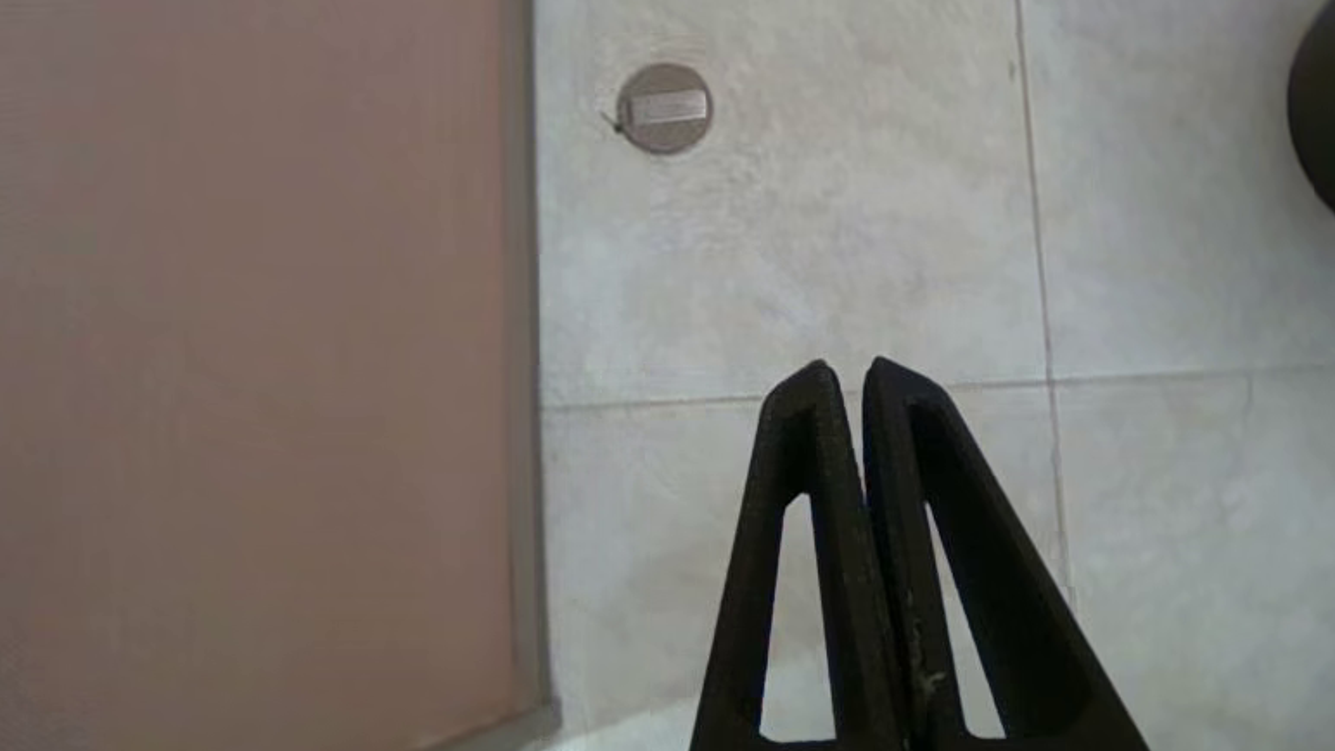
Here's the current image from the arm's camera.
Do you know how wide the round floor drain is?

About 2.3 inches

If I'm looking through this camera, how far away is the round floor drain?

About 27.5 inches

